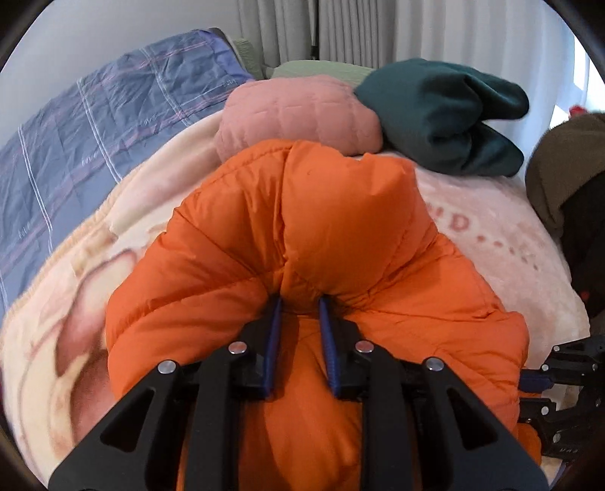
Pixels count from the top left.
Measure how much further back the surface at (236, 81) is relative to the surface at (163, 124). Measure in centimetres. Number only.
13.2
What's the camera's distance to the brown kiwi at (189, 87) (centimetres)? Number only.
not found
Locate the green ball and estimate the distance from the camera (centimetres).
no green ball visible
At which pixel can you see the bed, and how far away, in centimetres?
(492, 242), 16.6cm
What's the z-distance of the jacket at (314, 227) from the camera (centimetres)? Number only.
9.9
